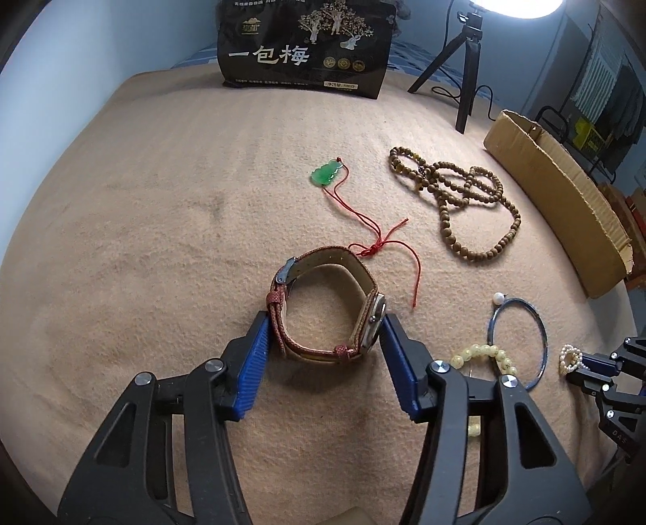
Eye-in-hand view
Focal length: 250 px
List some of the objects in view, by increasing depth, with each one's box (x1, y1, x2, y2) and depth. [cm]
- green jade pendant: [311, 160, 343, 186], 18.5 cm
- brown bead necklace: [389, 147, 521, 262], 21.1 cm

